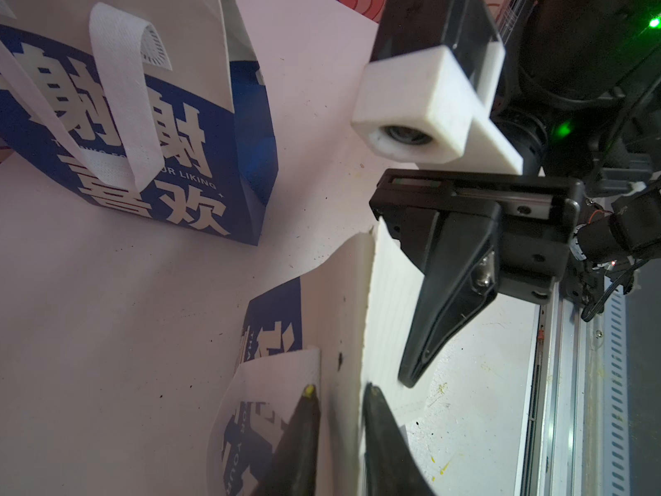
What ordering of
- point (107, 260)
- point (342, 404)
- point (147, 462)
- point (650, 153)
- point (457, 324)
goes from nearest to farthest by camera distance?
point (342, 404) < point (457, 324) < point (650, 153) < point (147, 462) < point (107, 260)

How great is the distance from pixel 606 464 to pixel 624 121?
0.42 metres

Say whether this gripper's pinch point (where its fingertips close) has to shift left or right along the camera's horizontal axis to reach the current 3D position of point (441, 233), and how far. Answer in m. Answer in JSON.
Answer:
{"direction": "right", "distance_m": 0.052}

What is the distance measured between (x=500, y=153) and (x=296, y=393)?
0.423 feet

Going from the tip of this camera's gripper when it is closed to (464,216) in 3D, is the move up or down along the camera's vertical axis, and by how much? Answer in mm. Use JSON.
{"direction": "up", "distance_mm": 64}

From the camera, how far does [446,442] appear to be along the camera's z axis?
32.5 cm

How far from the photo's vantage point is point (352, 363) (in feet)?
0.27

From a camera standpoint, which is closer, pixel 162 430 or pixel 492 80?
pixel 492 80

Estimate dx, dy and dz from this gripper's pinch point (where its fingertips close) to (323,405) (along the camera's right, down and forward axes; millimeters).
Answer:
(-6, -3, -9)

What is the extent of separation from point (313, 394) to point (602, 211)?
54.5 cm

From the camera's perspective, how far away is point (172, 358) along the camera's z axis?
0.30m

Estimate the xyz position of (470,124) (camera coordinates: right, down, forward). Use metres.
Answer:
(0.049, -0.040, 0.094)

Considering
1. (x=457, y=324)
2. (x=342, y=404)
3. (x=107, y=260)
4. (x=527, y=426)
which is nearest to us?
(x=342, y=404)

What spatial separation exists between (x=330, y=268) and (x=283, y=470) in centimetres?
5.8

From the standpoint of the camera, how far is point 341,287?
0.309 feet

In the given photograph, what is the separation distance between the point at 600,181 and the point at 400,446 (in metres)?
0.22

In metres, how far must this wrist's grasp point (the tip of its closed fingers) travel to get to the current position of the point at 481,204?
0.10

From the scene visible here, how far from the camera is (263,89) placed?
234 mm

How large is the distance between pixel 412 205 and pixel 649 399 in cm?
52.8

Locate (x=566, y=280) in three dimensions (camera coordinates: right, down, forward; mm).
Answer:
(364, 47, 415)

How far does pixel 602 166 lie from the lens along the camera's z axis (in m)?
0.18

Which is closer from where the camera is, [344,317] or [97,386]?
[344,317]

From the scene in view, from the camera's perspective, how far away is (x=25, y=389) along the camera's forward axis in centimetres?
27.7

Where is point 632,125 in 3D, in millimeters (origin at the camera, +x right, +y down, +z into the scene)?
(197, -74, 172)

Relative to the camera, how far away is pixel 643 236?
346mm

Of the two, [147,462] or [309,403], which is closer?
[309,403]

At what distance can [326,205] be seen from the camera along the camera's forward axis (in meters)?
0.40
